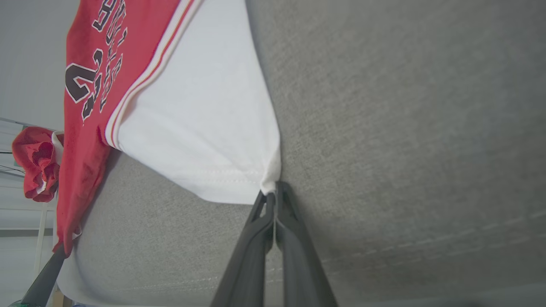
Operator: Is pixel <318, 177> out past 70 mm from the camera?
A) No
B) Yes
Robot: B)
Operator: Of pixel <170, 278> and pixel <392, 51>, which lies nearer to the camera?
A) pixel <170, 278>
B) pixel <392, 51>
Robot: B)
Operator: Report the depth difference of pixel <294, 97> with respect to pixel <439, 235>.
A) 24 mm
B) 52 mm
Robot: A)
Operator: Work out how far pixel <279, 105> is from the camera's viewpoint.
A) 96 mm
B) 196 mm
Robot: A)
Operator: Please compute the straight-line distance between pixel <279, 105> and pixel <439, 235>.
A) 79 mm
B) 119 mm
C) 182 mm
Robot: A)
